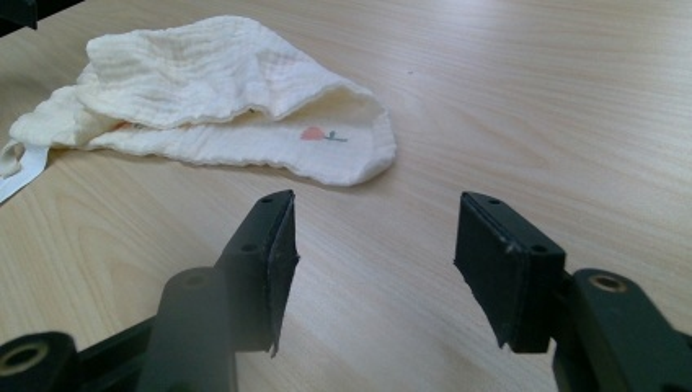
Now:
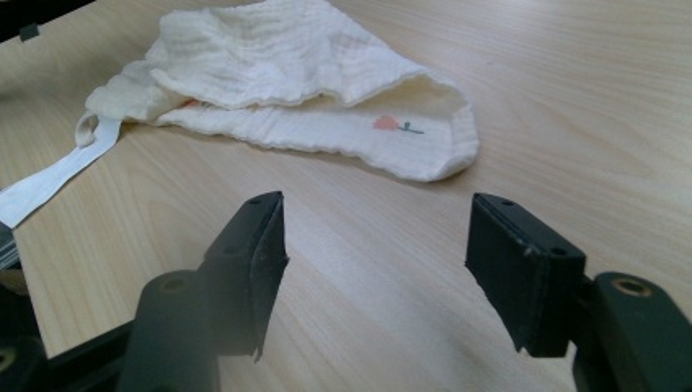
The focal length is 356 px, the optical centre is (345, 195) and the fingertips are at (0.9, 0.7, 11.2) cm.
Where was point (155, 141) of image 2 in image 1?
[86, 165]
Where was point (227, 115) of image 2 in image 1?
[160, 135]
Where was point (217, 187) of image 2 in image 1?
[150, 206]
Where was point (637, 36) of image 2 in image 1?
[536, 44]
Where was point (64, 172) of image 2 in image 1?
out of view
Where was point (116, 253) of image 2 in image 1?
[41, 283]
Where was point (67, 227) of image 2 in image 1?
out of view
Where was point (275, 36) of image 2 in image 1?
[206, 56]
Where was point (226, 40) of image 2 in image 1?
[157, 61]
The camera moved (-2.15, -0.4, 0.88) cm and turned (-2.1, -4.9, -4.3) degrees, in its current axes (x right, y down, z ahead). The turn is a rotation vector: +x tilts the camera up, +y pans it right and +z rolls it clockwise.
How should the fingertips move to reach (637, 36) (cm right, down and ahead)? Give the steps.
In image 1: (536, 44)
Lens distortion: small
Corrected for the turn = (536, 44) rotated by (2.1, 4.9, 4.3) degrees = (593, 37)
Disparity in x = 593 − 637 = -44 px
Pixels from centre = 593 − 345 = 248 px
Depth = (focal length × move right − pixels from centre × move ahead) / disparity = (356 × (-2.15) − 248 × 0.88) / (-44) = (-765.4 − 218.24) / (-44) = -983.64 / (-44) = 22.4 cm
Right of the camera ≈ 18.6 cm
Down from the camera ≈ -10.0 cm
From the fingertips = (right, down, depth) − fingertips = (18.6, -10.0, 22.4) − (0.9, 0.7, 11.2) = (17.7, -10.7, 11.2) cm
Between the fingers? no
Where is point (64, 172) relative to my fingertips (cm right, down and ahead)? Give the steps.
In image 1: out of view, so can't triangulate
Estimated depth ≈ 23.5 cm
Right of the camera ≈ -18.8 cm
Down from the camera ≈ -1.5 cm
From the fingertips = (right, down, depth) − fingertips = (-18.8, -1.5, 23.5) − (0.9, 0.7, 11.2) = (-19.7, -2.2, 12.3) cm
Between the fingers? no
